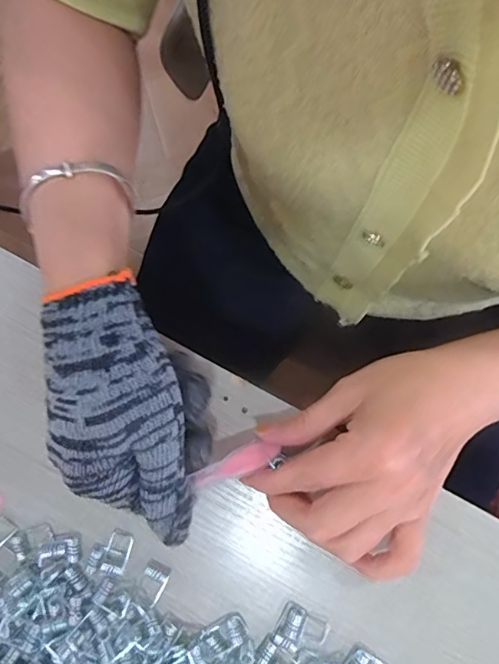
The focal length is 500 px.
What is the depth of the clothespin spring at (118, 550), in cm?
28.6
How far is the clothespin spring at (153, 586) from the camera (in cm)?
28.3
